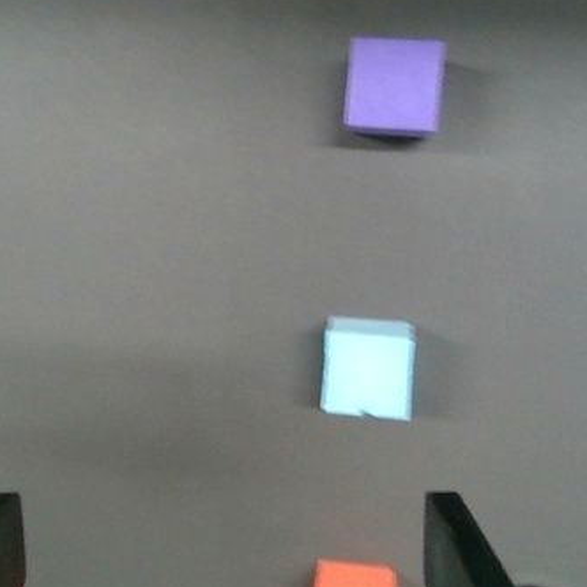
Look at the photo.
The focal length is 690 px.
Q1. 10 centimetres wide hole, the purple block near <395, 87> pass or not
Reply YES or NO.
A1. YES

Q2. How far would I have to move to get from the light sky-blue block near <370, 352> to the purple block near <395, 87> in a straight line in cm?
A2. My estimate is 18.5 centimetres.

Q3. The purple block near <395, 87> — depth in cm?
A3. Close to 46.7 centimetres.

